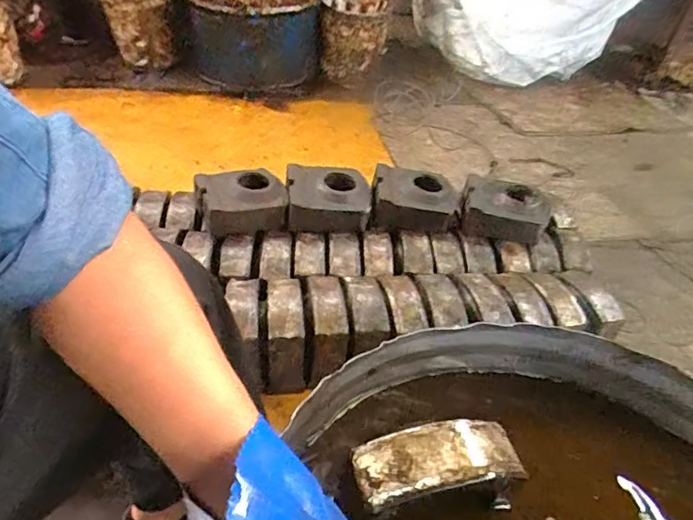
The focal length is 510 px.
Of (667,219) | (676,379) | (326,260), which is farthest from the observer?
(667,219)

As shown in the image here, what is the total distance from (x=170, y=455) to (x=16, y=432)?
152 millimetres

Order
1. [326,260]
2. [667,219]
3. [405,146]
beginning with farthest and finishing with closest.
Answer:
1. [405,146]
2. [667,219]
3. [326,260]

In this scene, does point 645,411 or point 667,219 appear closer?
point 645,411

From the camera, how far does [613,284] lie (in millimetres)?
1352

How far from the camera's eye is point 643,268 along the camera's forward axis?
1467mm

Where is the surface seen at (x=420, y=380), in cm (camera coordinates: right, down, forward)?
(9.1, 14.8, 62.7)

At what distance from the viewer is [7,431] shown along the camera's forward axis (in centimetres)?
38.7

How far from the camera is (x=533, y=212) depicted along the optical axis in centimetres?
115.5

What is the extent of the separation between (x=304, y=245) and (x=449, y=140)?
1243mm

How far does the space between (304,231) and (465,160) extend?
104.1cm

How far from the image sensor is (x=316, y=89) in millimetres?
2351

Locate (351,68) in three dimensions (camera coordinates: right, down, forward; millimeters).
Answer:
(19, -854, 2257)

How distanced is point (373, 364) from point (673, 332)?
3.409 ft

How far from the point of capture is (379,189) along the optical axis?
3.827 feet

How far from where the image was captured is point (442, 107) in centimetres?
217.5

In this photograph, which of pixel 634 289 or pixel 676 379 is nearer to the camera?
pixel 676 379

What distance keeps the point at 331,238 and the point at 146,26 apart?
180.6 centimetres

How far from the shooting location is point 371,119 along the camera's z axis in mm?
2259

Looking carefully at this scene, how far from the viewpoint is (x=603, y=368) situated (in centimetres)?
60.6

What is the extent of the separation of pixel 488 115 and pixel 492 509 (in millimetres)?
2095

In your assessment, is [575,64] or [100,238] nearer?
[100,238]

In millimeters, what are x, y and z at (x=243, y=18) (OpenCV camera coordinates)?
(-437, -1019, 2123)
